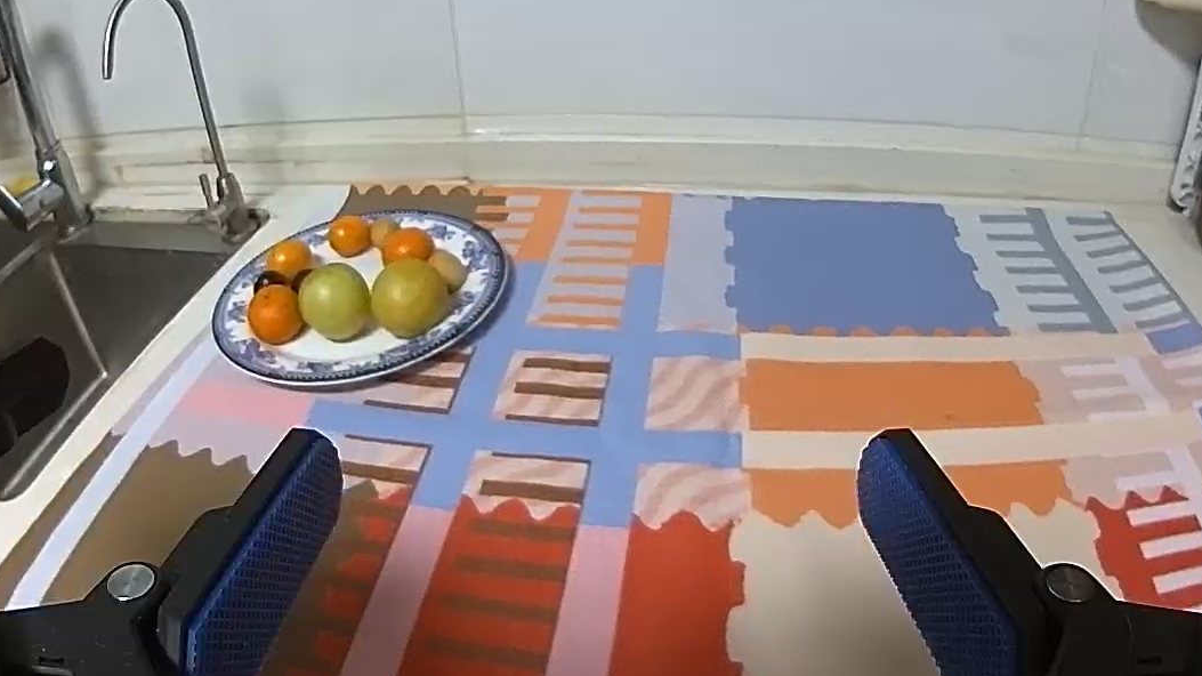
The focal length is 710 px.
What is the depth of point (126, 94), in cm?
66.8
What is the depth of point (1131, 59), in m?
0.499
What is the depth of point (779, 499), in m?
0.316
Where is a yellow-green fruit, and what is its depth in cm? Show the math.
Location: (408, 290)
Opposite edges: (380, 324), (435, 269)
Apparent size = sqrt((435 - 380)**2 + (324 - 269)**2) = 78 px
True size ~ 4.9 cm
Depth = focal length * true size / apparent size = 710 * 4.9 / 78 = 44.6 cm
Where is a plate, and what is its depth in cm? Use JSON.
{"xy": [313, 362], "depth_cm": 41.3}
